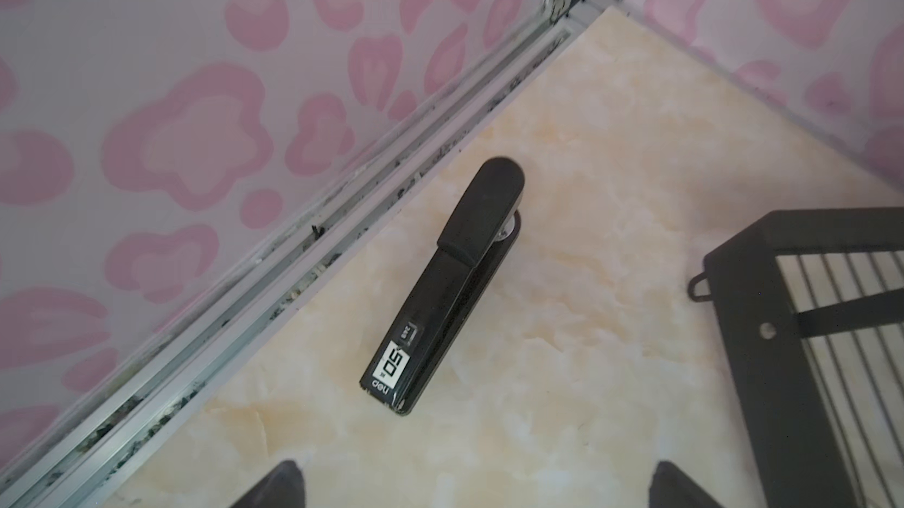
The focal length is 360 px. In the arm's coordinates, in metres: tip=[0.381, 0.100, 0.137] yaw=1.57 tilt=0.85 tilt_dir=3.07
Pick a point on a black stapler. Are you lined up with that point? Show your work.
Black stapler: pixel (481, 231)
Spot straight below the gripper: (450, 456)
Gap right in the picture: about 0.013 m
Gap up in the picture: about 0.107 m
Picture right, in the arm's axes = (cos(yaw), sin(yaw)) = (cos(1.57), sin(1.57)) = (0.001, 1.000)
Picture up, in the arm's axes = (-sin(yaw), cos(yaw)) = (-1.000, 0.001)
Move = gap right * picture right + gap up * picture up = 0.013 * (0.001, 1.000) + 0.107 * (-1.000, 0.001) = (-0.107, 0.013) m
Goal = tip + move = (0.381, 0.100) + (-0.107, 0.013) = (0.274, 0.113) m
Length of the move = sqrt((-0.107)^2 + 0.013^2) = 0.108 m
Lined up (within 0.02 m)? 0.108 >= 0.02, so no
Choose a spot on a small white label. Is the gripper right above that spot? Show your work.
Small white label: pixel (394, 360)
Spot straight below the gripper: (450, 456)
Gap right in the picture: about -0.032 m
Gap up in the picture: about 0.045 m
Picture right, in the arm's axes = (cos(yaw), sin(yaw)) = (cos(1.57), sin(1.57)) = (0.001, 1.000)
Picture up, in the arm's axes = (-sin(yaw), cos(yaw)) = (-1.000, 0.001)
Move = gap right * picture right + gap up * picture up = -0.032 * (0.001, 1.000) + 0.045 * (-1.000, 0.001) = (-0.045, -0.032) m
Goal = tip + move = (0.381, 0.100) + (-0.045, -0.032) = (0.336, 0.068) m
Length of the move = sqrt((-0.045)^2 + (-0.032)^2) = 0.055 m
Lined up (within 0.02 m)? 0.055 >= 0.02, so no
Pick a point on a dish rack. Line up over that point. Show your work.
Dish rack: pixel (896, 432)
Spot straight below the gripper: (450, 456)
Gap right in the picture: about 0.269 m
Gap up in the picture: about 0.009 m
Picture right, in the arm's axes = (cos(yaw), sin(yaw)) = (cos(1.57), sin(1.57)) = (0.001, 1.000)
Picture up, in the arm's axes = (-sin(yaw), cos(yaw)) = (-1.000, 0.001)
Move = gap right * picture right + gap up * picture up = 0.269 * (0.001, 1.000) + 0.009 * (-1.000, 0.001) = (-0.009, 0.269) m
Goal = tip + move = (0.381, 0.100) + (-0.009, 0.269) = (0.372, 0.369) m
Length of the move = sqrt((-0.009)^2 + 0.269^2) = 0.269 m
Lined up to begin with (within 0.02 m)? 0.269 >= 0.02, so no
